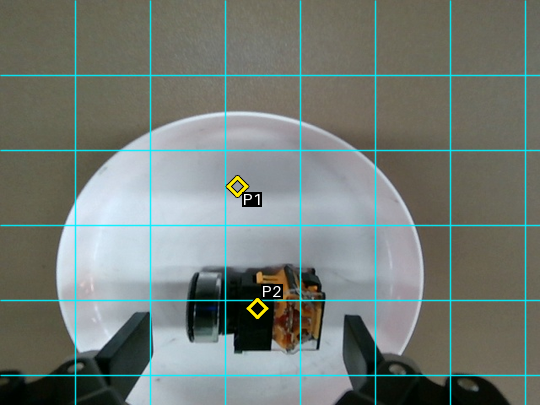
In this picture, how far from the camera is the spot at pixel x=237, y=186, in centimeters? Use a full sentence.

In this image, the depth of the spot at pixel x=237, y=186 is roughly 16.9 cm.

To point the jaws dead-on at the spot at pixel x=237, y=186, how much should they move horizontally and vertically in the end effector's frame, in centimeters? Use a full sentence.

Relative to where the gripper currently aims, the spot at pixel x=237, y=186 lies 0.7 cm to the left and 6.8 cm up.

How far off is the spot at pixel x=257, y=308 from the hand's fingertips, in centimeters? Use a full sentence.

The gap from the gripper tips to the spot at pixel x=257, y=308 is around 1.3 cm.

